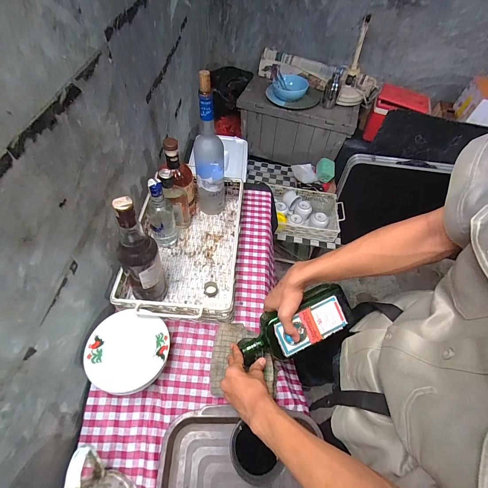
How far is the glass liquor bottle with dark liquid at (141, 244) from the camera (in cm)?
52.8
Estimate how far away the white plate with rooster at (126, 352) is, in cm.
50.4
